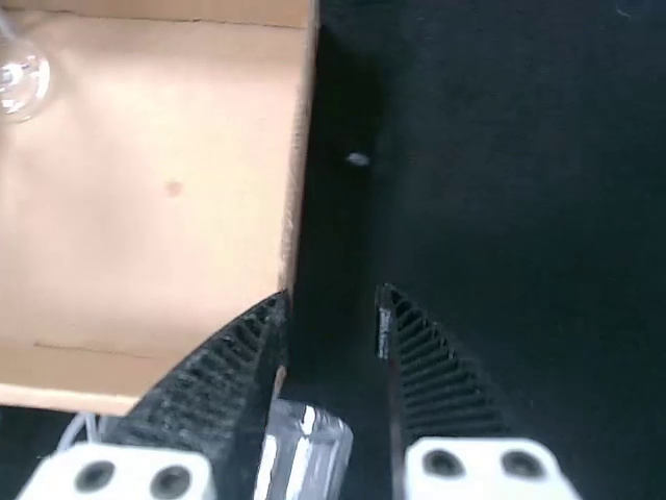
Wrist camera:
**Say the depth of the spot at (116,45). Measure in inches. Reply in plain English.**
The distance between the lens and the spot at (116,45) is 7.6 in.

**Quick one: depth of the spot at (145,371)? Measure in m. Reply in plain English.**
The z-distance from the camera to the spot at (145,371) is 0.162 m.

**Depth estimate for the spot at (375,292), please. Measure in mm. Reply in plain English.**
The depth of the spot at (375,292) is 184 mm.

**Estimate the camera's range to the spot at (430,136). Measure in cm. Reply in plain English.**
The depth of the spot at (430,136) is 18.8 cm.

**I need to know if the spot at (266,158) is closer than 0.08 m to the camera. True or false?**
false

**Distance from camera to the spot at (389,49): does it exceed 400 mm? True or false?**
false

